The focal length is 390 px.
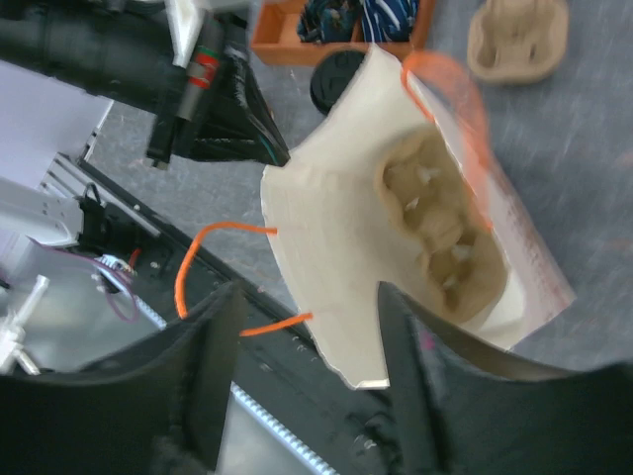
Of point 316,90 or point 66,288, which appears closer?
point 316,90

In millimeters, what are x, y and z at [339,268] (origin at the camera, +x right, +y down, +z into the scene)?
(23, 28, 358)

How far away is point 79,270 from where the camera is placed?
74.3cm

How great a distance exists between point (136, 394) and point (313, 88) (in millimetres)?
466

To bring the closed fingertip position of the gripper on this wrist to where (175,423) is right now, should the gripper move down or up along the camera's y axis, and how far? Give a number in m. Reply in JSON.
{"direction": "down", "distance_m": 0.019}

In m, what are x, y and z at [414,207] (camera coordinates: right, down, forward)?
(0.109, -0.034, 0.419)

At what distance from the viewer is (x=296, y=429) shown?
1.722 ft

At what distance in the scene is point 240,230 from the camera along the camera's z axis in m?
0.614

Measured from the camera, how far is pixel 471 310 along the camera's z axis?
1.428 ft

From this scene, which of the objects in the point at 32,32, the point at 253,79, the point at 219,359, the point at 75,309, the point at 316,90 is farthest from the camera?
the point at 75,309

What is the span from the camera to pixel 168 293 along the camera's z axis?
64.5cm

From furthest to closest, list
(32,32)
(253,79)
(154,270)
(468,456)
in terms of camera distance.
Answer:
(154,270), (253,79), (32,32), (468,456)

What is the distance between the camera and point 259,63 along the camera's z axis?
65.3cm

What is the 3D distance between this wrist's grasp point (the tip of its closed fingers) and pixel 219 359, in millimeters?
44

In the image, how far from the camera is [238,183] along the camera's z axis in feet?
2.065

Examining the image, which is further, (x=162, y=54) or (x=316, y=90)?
(x=316, y=90)

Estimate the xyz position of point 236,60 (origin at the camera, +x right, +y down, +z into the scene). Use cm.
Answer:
(-4.3, -9.9, 21.5)

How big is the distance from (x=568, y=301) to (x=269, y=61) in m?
0.547

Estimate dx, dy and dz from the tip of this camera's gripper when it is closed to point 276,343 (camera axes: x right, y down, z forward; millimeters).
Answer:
(-53, 131, 409)

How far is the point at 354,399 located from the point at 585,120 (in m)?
0.443

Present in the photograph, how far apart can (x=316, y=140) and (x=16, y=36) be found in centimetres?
19.2

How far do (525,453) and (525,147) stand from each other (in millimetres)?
495

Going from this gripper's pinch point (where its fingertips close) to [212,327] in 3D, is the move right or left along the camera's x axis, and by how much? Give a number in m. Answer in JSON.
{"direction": "left", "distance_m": 0.028}

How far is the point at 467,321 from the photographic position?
438 millimetres

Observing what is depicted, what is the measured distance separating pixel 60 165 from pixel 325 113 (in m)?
0.651

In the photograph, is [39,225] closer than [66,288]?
Yes

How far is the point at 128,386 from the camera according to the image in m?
0.062
